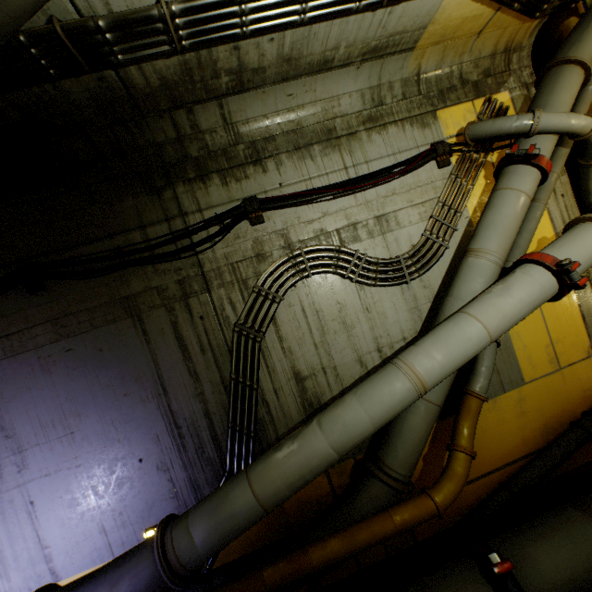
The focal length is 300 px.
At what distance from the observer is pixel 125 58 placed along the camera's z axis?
273cm

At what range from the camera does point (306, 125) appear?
434 cm

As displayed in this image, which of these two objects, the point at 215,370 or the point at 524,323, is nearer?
the point at 215,370

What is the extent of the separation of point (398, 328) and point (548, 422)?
2909mm

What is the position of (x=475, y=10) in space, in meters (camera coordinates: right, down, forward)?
(2.30, -3.64, 3.78)

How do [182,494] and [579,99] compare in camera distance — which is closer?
[182,494]

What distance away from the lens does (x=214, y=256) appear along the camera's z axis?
4145 millimetres

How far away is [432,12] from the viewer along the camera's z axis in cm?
357

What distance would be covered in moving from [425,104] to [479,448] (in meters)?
5.35

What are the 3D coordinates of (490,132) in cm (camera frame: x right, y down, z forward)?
(272, -228, 413)

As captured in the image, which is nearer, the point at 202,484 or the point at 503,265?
the point at 202,484

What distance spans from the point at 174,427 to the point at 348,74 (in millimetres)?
5427

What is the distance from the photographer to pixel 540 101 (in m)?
4.13

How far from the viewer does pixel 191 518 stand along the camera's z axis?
9.82ft

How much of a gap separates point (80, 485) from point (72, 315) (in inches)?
87.2

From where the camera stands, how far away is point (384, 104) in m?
4.48

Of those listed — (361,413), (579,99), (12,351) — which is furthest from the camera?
(579,99)

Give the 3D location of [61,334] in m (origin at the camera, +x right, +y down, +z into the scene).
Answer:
(-3.08, 0.50, 3.89)

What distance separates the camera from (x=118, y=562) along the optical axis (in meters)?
2.96

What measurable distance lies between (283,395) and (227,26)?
421 cm

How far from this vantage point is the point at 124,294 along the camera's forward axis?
13.1 feet

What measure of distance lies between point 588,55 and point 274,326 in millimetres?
5713

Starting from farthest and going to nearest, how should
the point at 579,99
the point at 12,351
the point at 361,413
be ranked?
the point at 579,99 → the point at 12,351 → the point at 361,413
